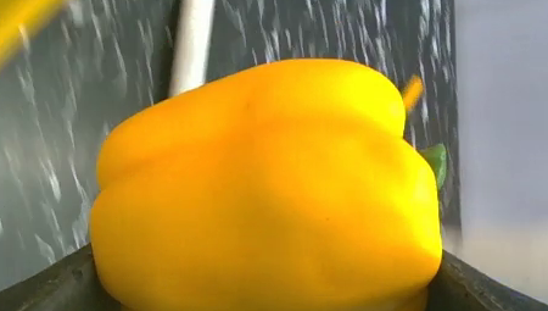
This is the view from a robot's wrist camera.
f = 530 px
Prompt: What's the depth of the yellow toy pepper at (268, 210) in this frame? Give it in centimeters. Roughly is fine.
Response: 10 centimeters.

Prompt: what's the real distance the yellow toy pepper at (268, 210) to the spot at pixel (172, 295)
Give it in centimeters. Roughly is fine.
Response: It comes to 3 centimeters.

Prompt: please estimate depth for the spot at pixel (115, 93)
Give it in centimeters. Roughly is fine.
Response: It's about 41 centimeters away.

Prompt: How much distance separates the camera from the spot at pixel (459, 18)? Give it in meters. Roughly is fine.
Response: About 0.90 meters.

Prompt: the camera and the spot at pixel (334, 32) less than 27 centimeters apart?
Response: nope

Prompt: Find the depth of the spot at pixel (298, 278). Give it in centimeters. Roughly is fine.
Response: It's roughly 10 centimeters from the lens.

